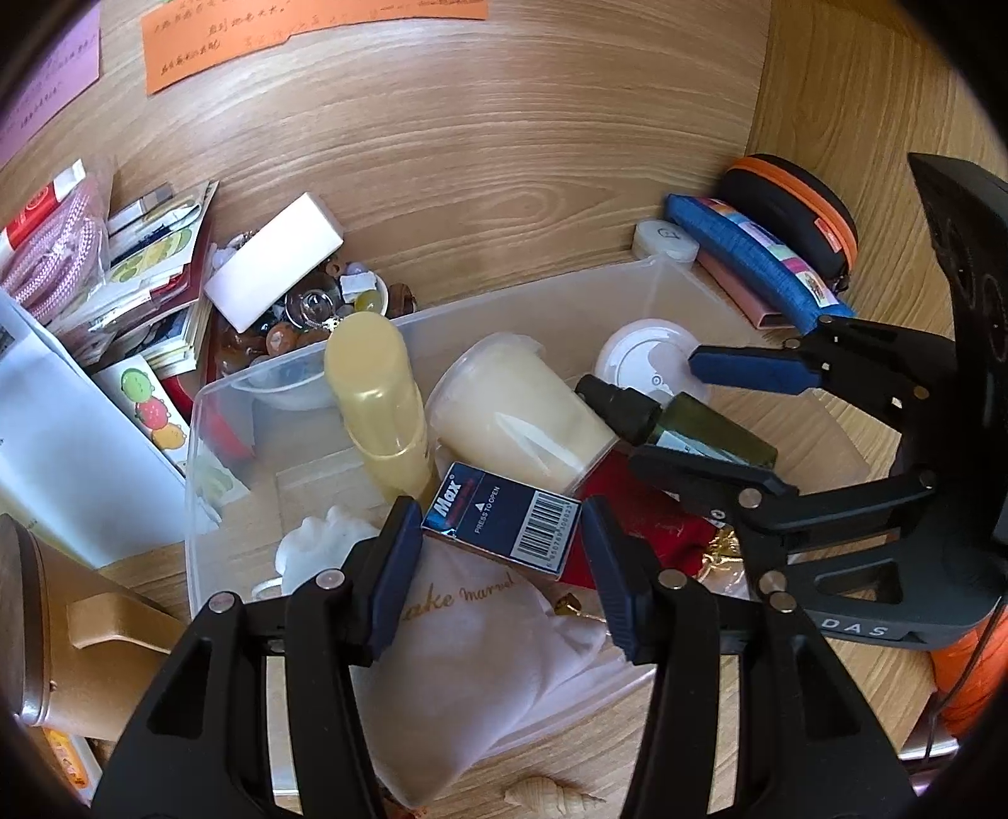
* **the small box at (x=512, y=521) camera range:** 11.8 cm.
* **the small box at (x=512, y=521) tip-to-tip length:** 4.6 cm.
